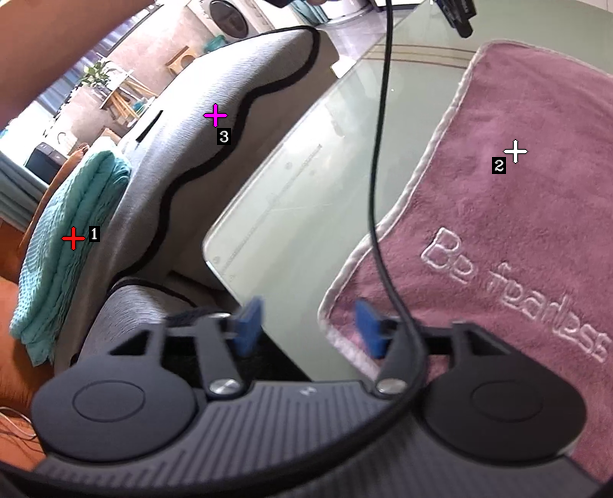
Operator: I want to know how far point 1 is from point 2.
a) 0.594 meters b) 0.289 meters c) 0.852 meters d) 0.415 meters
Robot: c)
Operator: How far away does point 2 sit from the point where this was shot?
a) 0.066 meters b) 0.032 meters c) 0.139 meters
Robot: c)
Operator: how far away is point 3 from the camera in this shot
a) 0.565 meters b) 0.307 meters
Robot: a)
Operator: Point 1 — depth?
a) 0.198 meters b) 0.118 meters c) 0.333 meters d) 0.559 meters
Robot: d)
